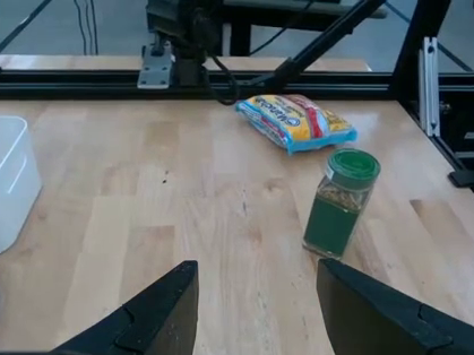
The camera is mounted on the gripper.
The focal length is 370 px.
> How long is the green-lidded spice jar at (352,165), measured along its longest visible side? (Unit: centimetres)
11.0 cm
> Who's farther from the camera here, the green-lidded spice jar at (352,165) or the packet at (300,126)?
the packet
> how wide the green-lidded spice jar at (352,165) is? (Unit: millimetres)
42 mm
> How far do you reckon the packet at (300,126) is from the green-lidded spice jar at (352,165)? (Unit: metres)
0.179 m
